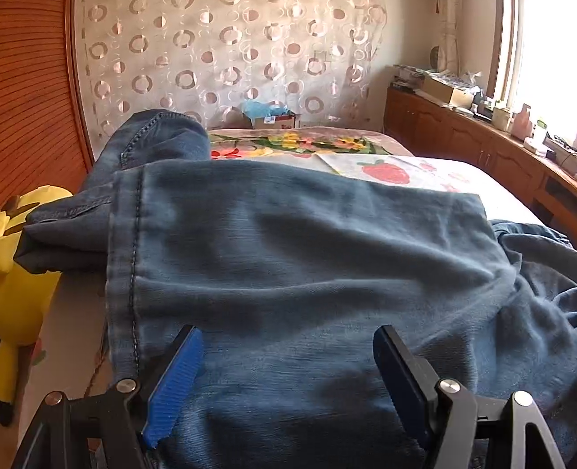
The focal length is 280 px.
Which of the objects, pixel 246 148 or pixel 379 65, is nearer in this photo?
pixel 246 148

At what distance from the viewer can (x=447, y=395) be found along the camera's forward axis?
59 mm

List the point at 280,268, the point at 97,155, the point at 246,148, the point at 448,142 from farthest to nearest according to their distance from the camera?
the point at 97,155, the point at 448,142, the point at 246,148, the point at 280,268

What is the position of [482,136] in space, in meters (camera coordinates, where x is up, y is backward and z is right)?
(0.608, -1.275, 1.135)

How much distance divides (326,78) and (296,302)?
7.205 feet

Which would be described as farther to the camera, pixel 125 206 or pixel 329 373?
pixel 125 206

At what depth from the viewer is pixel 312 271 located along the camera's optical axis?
13.5cm

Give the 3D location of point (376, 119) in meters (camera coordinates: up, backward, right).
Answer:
(1.004, -2.175, 0.750)

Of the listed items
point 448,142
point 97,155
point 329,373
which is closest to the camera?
point 329,373

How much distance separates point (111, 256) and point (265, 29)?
2119 mm

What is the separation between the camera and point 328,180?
6.70 inches

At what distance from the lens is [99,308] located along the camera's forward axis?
0.600ft

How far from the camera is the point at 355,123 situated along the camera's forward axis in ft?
7.067

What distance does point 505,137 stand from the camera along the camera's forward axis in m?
1.128

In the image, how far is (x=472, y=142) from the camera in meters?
1.362

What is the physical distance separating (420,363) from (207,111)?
213.8cm

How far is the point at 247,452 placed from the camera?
0.086m

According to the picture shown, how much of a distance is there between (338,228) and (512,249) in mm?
255

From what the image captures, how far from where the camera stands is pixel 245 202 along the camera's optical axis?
0.487 ft

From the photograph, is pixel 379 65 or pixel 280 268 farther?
pixel 379 65

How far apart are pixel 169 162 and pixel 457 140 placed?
6.065 ft

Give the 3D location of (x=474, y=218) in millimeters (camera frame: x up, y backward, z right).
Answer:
(15, -175, 139)

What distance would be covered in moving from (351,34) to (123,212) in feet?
7.463
